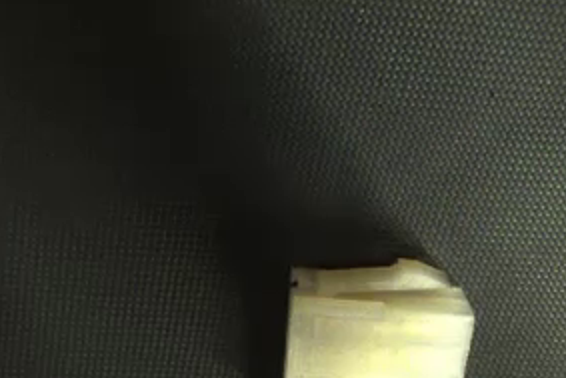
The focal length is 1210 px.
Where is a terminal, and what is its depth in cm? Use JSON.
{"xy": [369, 369], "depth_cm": 15.7}
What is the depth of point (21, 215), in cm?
15.4
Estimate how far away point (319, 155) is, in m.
0.155
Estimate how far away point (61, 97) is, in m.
0.148
